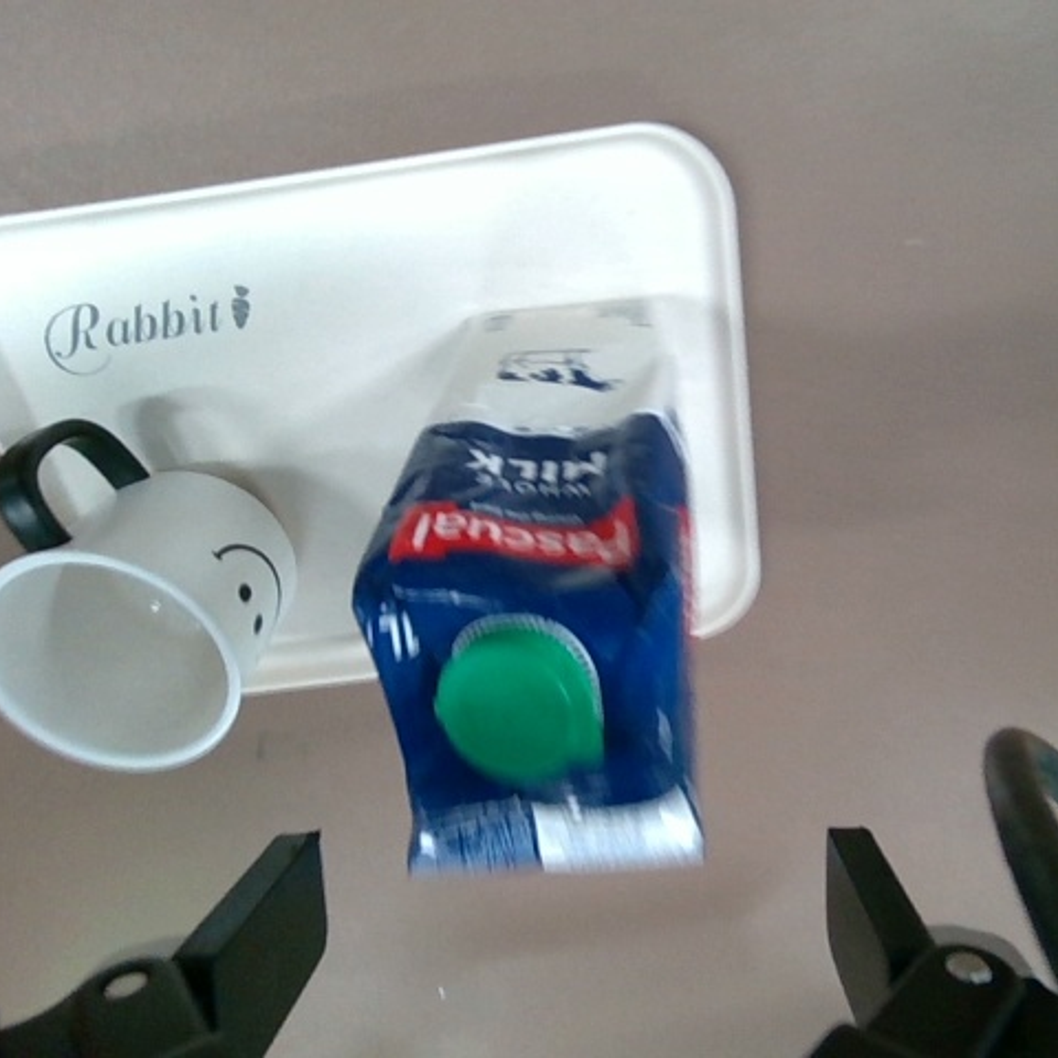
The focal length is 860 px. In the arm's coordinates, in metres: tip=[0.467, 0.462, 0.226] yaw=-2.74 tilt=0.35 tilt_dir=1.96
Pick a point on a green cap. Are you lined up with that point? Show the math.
Green cap: pixel (521, 693)
Going straight down, the gripper lands at: (580, 760)
Offset right in the picture ≈ -0.012 m
Offset up in the picture ≈ 0.016 m
Picture right, in the arm's axes = (cos(yaw), sin(yaw)) = (cos(-2.74), sin(-2.74)) = (-0.920, -0.391)
Picture up, in the arm's axes = (-sin(yaw), cos(yaw)) = (0.391, -0.920)
Move = offset right × picture right + offset up × picture up = -0.012 × (-0.920, -0.391) + 0.016 × (0.391, -0.920) = (0.017, -0.010) m
New position = tip + move = (0.467, 0.462) + (0.017, -0.010) = (0.484, 0.452) m
Distance to move = √(0.017² + (-0.010)²) = 0.01972 m
Lined up (within 0.02 m)? 0.01972 < 0.02, so yes
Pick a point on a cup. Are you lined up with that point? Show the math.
Cup: pixel (113, 640)
Going straight down, the gripper lands at: (580, 760)
Offset right in the picture ≈ -0.206 m
Offset up in the picture ≈ -0.073 m, after correcting for the viewing angle (in raw pixels, the point is above the landing spot)
Picture right, in the arm's axes = (cos(yaw), sin(yaw)) = (cos(-2.74), sin(-2.74)) = (-0.920, -0.391)
Picture up, in the arm's axes = (-sin(yaw), cos(yaw)) = (0.391, -0.920)
Move = offset right × picture right + offset up × picture up = -0.206 × (-0.920, -0.391) + (-0.073) × (0.391, -0.920) = (0.161, 0.148) m
New position = tip + move = (0.467, 0.462) + (0.161, 0.148) = (0.628, 0.610) m
Distance to move = √(0.161² + 0.148²) = 0.219 m
Lined up (within 0.02 m)? 0.219 ≥ 0.02, so no
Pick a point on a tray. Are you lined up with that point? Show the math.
Tray: pixel (256, 329)
Going straight down, the gripper lands at: (580, 760)
Offset right in the picture ≈ -0.137 m
Offset up in the picture ≈ 0.046 m
Picture right, in the arm's axes = (cos(yaw), sin(yaw)) = (cos(-2.74), sin(-2.74)) = (-0.920, -0.391)
Picture up, in the arm's axes = (-sin(yaw), cos(yaw)) = (0.391, -0.920)
Move = offset right × picture right + offset up × picture up = -0.137 × (-0.920, -0.391) + 0.046 × (0.391, -0.920) = (0.144, 0.011) m
New position = tip + move = (0.467, 0.462) + (0.144, 0.011) = (0.611, 0.473) m
Distance to move = √(0.144² + 0.011²) = 0.144 m
Lined up (within 0.02 m)? 0.144 ≥ 0.02, so no
